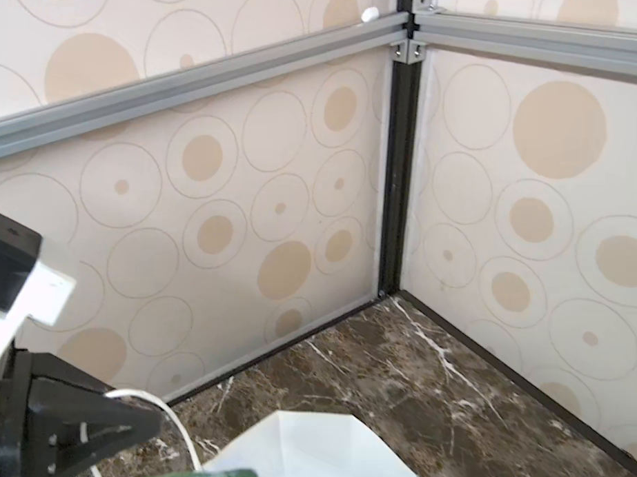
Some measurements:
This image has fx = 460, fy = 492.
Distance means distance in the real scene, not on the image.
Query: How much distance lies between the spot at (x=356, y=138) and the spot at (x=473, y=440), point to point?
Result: 44 cm.
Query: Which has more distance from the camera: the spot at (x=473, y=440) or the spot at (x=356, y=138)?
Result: The spot at (x=356, y=138).
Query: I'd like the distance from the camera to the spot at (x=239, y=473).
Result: 10 cm.
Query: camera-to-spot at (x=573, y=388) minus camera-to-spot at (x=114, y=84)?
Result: 19 cm.
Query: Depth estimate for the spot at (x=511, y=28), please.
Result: 59 cm.
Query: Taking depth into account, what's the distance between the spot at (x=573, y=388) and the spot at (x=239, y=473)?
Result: 71 cm.
